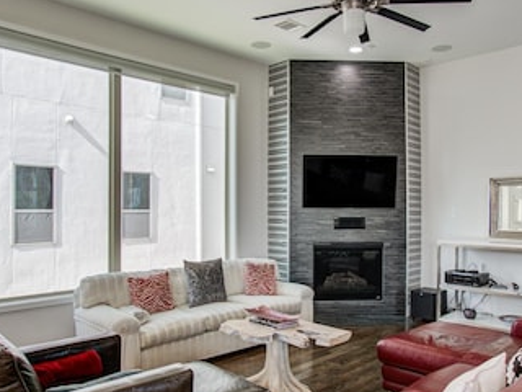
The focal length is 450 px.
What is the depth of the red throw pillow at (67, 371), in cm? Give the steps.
Edge pixels: (38, 377), (102, 360)
Real size: about 34.2 cm
Size in pixels = sqrt((102 - 38)^2 + (377 - 360)^2) = 66 px
Distance = focal length * real size / size in pixels = 450 * 34.2 / 66 = 233.2 cm
